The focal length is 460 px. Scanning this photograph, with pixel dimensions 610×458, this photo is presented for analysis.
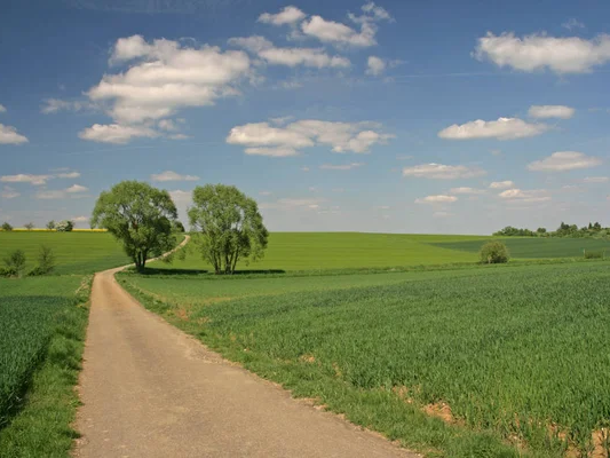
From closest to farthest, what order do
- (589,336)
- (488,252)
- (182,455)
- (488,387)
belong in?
(182,455) → (488,387) → (589,336) → (488,252)

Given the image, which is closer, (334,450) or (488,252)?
(334,450)

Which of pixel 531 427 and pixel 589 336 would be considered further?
pixel 589 336

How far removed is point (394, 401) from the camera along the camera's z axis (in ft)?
30.2

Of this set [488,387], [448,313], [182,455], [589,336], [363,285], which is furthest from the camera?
[363,285]

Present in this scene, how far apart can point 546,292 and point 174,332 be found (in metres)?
17.7

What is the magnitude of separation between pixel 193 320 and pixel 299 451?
17803 mm

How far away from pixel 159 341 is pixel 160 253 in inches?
2235

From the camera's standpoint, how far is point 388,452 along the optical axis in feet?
22.8

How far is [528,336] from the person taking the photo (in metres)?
12.6

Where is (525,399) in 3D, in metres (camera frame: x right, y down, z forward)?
(3.86, 2.97, 7.88)

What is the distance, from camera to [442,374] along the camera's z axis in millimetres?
9792

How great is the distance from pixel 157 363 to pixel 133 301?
2155 cm

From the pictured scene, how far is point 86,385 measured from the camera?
451 inches

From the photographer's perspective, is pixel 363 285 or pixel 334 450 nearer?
pixel 334 450

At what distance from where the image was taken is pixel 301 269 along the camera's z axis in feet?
237

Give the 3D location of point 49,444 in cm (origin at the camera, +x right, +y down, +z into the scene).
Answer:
(-403, 341, 735)

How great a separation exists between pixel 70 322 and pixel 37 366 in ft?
32.5

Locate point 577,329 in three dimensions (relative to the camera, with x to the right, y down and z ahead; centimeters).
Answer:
(778, 286, 1284)

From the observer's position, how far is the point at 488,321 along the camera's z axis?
609 inches

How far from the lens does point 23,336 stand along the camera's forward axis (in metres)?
15.1

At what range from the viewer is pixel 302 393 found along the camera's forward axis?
33.3 ft

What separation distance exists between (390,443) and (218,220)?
208 ft
